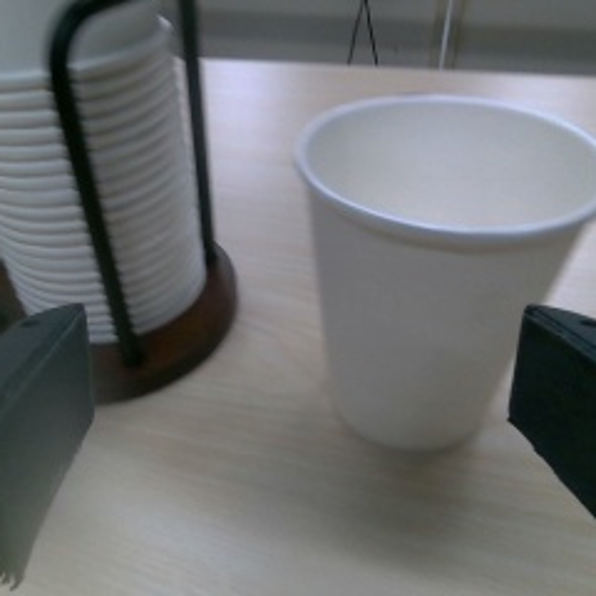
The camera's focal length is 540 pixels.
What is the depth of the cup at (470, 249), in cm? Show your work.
Real span ≈ 8.8 cm
Endpoints: (447, 97), (493, 397)
Span in the image = √((493 − 447)² + (397 − 97)²) = 304 px
Depth = focal length × real span / span in the image = 540 × 8.8 / 304 = 15.6 cm
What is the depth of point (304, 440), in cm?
17.7
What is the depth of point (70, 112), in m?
0.13
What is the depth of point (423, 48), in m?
1.48
